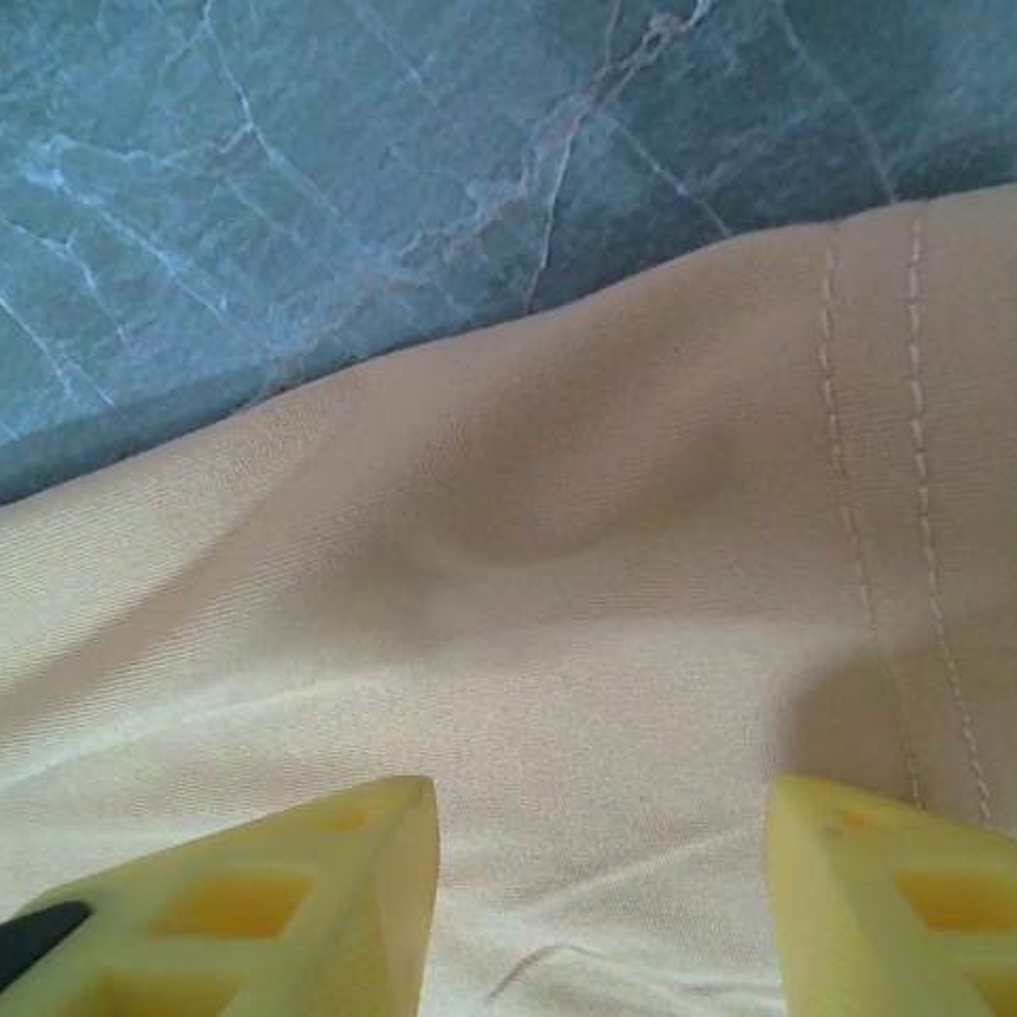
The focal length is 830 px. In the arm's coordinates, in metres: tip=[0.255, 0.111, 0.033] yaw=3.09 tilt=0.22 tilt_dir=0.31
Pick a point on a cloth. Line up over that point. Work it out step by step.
Cloth: at (604, 562)
Going straight down, the gripper lands at: (618, 742)
Error right in the picture ≈ -0.001 m
Error up in the picture ≈ 0.028 m
Picture right, in the arm's axes = (cos(yaw), sin(yaw)) = (cos(3.09), sin(3.09)) = (-0.999, 0.052)
Picture up, in the arm's axes = (-sin(yaw), cos(yaw)) = (-0.052, -0.999)
Move = error right · picture right + error up · picture up = -0.001 · (-0.999, 0.052) + 0.028 · (-0.052, -0.999) = (0.000, -0.028) m
Goal = tip + move = (0.255, 0.111) + (0.000, -0.028) = (0.255, 0.083) m
Distance to move = √(0.000² + (-0.028)²) = 0.028 m
Lined up already (within 0.02 m)? 0.028 ≥ 0.02, so no
